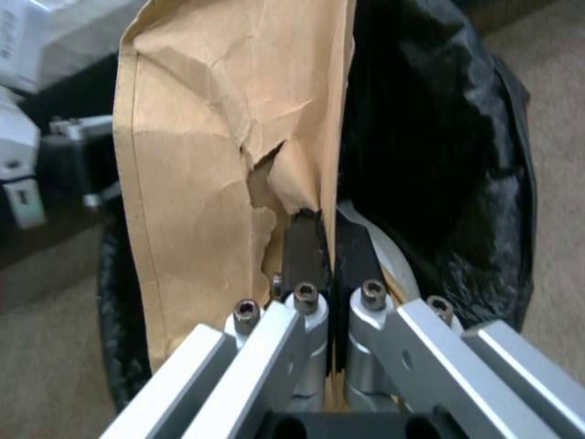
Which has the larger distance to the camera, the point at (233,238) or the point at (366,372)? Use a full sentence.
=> Of the pair the point at (233,238) and the point at (366,372), the one farther out is the point at (233,238).
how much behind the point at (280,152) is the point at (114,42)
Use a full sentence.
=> Behind the point at (280,152), at a greater camera distance, sits the point at (114,42), by 287 millimeters.
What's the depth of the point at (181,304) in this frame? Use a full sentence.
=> The point at (181,304) is at a depth of 138 millimeters.
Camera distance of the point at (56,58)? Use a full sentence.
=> The depth at the point at (56,58) is 408 millimeters.
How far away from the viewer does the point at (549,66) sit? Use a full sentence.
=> The picture puts the point at (549,66) at a depth of 622 millimeters.
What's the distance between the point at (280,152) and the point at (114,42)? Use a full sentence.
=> Going straight from the point at (280,152) to the point at (114,42) covers 413 millimeters.
